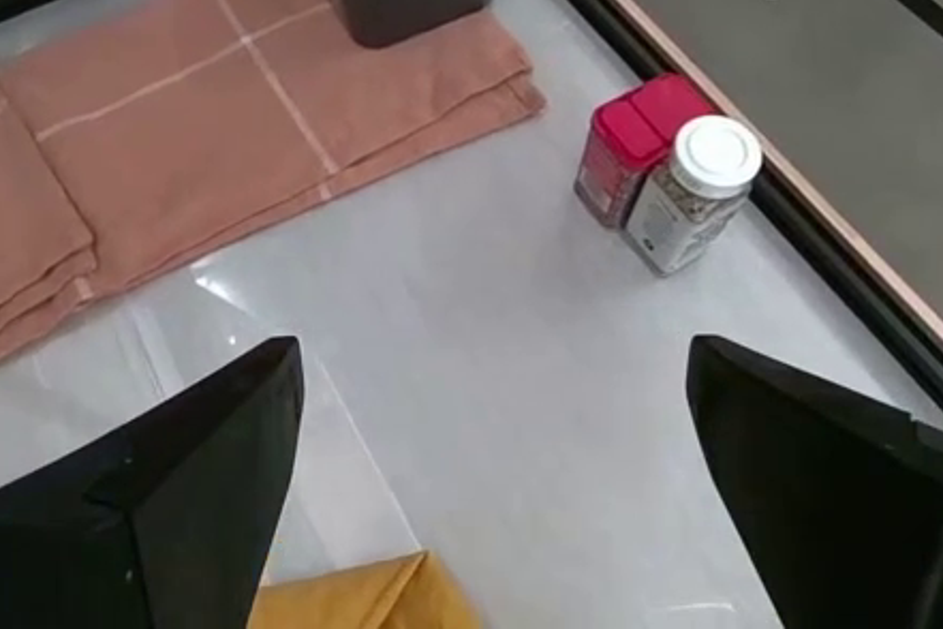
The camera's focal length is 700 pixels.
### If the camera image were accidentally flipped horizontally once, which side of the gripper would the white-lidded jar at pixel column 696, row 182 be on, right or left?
left

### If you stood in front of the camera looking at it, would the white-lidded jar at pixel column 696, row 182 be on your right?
no

